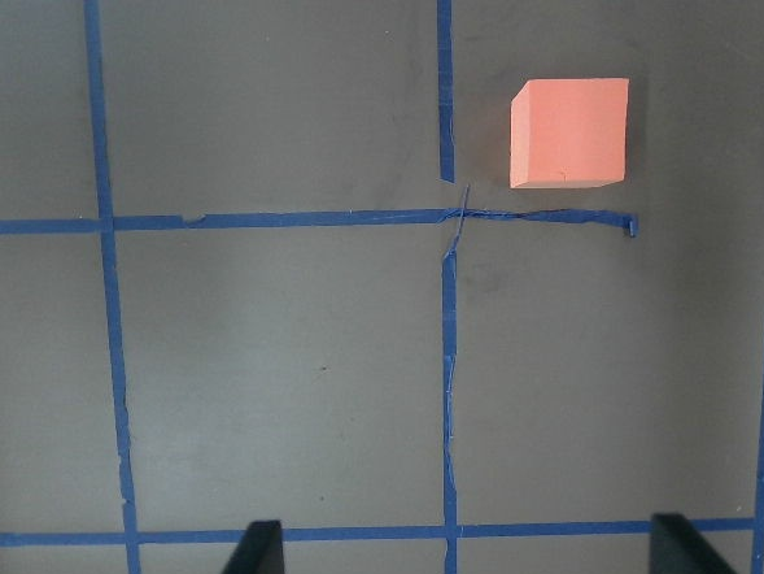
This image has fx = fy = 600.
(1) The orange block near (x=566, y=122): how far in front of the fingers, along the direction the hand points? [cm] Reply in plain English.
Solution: 22.1 centimetres forward.
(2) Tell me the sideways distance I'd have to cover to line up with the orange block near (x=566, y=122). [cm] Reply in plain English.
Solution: 7.6 centimetres right, more or less.
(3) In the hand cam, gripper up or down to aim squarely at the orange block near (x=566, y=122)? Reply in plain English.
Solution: It's up.
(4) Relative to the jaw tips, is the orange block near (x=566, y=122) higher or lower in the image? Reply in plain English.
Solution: In the image, the orange block near (x=566, y=122) appears higher than the jaw tips.
